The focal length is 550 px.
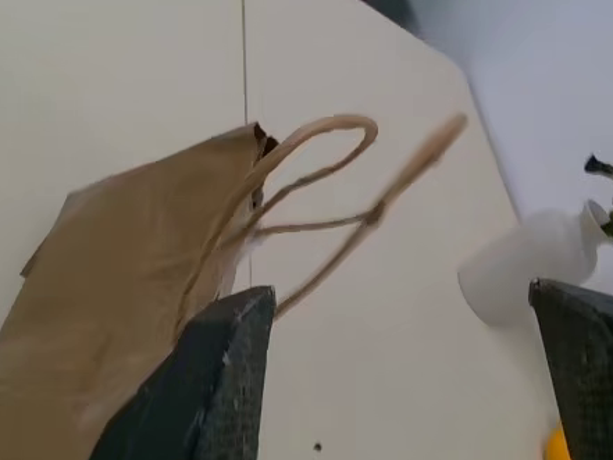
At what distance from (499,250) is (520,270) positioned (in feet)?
0.088

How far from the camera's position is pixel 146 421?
64 millimetres

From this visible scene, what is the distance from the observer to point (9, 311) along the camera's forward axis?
0.265 m

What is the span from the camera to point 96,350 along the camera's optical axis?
207mm

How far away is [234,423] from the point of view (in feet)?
0.242

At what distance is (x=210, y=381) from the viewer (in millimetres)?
69

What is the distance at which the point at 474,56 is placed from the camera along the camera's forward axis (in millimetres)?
894

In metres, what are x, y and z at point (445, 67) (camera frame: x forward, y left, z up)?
(0.876, -0.224, 0.261)

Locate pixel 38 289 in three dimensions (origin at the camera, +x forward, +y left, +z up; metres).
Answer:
(0.241, 0.114, -0.026)

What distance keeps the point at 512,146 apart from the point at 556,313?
2.438 ft

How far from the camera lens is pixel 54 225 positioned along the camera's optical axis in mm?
297

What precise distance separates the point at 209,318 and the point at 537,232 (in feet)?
1.528

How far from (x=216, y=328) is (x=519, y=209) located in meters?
0.719

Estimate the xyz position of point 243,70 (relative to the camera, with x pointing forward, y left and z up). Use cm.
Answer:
(50.1, 5.5, 14.3)

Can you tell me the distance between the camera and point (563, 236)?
480 millimetres

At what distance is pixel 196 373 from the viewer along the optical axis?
0.070 m
